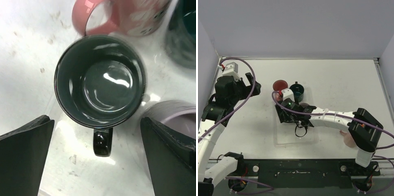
Measured at the fingertips, my distance to the dark grey mug at pixel (x=99, y=92) is 97 mm.
The sideways correction needed to align the end effector with the pink mug at pixel (x=124, y=13) is 29 mm right.
